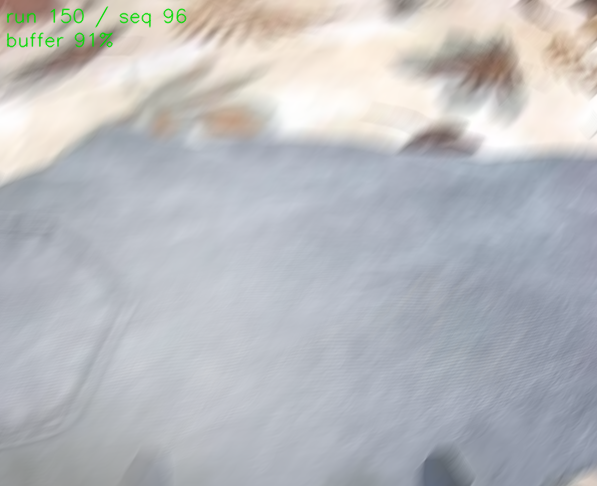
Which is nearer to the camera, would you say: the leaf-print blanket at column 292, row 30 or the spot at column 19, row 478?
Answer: The spot at column 19, row 478
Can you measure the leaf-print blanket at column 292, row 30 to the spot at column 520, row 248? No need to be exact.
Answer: 302 millimeters
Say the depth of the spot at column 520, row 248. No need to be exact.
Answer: 212 millimeters
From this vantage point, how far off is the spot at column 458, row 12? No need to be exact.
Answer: 465 millimeters
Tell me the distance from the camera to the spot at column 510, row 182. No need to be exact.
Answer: 244 millimeters
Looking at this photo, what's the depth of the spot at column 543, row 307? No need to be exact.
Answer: 191 millimeters
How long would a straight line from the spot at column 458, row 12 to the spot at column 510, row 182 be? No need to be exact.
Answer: 331 millimeters
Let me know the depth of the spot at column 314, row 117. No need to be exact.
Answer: 307 millimeters
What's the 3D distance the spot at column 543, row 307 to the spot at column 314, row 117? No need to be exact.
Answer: 192 millimeters
